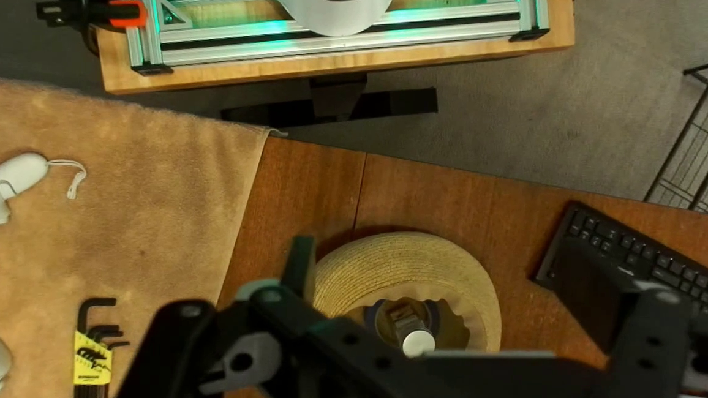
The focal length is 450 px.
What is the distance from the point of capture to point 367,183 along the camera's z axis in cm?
64.9

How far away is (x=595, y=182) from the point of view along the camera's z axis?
140.7cm

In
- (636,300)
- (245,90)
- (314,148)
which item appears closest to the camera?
(636,300)

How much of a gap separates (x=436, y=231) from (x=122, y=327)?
18.20 inches

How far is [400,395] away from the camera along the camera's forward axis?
74 millimetres

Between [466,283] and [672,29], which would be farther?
[672,29]

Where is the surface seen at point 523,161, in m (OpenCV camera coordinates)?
(0.519, -0.115, 1.382)

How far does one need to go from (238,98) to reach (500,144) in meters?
0.79

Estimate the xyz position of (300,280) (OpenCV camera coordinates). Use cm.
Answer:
(-1.5, 2.3, 12.6)

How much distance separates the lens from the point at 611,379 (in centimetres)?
7.8

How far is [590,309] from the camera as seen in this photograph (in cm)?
13.8

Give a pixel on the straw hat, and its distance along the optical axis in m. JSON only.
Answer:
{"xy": [411, 259], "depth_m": 0.574}

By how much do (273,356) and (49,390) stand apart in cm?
68.2

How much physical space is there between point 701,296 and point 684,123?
3.224 ft

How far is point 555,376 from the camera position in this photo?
91 mm

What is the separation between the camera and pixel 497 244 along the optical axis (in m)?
0.67

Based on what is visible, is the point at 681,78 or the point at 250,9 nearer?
the point at 250,9

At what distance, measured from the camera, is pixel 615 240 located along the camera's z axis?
0.67 metres
